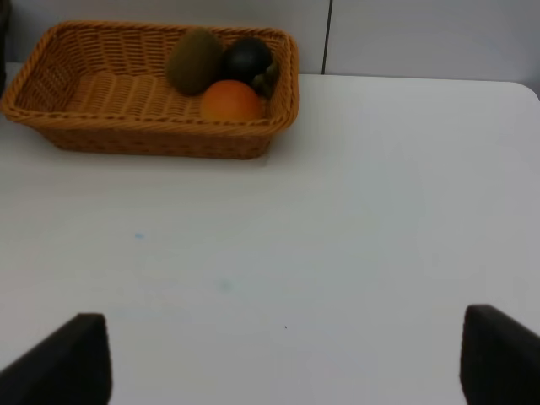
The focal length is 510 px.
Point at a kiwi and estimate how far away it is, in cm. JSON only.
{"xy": [194, 63], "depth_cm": 65.4}
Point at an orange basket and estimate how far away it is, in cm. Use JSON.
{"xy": [90, 89], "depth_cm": 70.1}
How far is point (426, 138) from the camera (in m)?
0.639
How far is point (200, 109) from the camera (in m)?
0.670
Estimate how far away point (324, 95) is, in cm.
70.2
